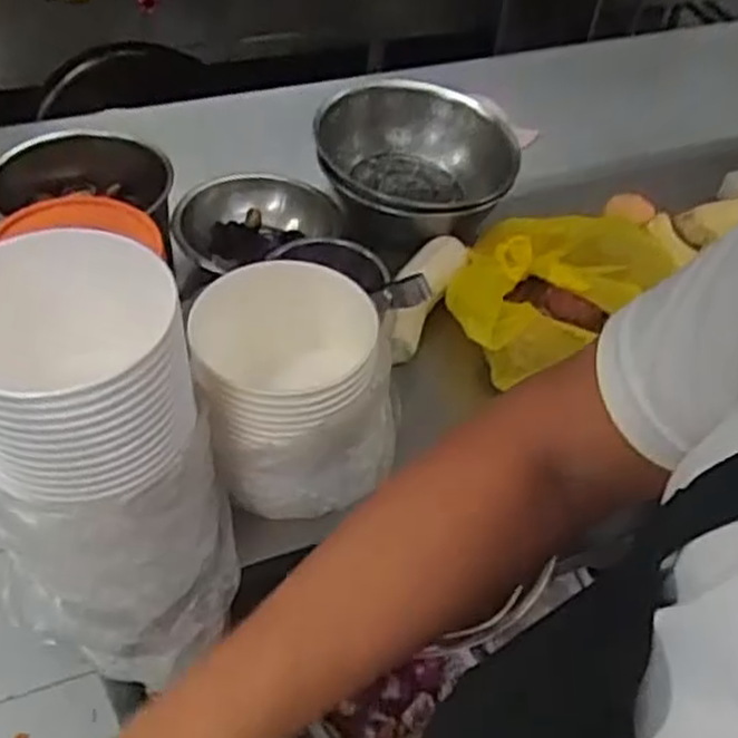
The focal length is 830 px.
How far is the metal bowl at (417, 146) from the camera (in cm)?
96.1
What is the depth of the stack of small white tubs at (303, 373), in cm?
65.4
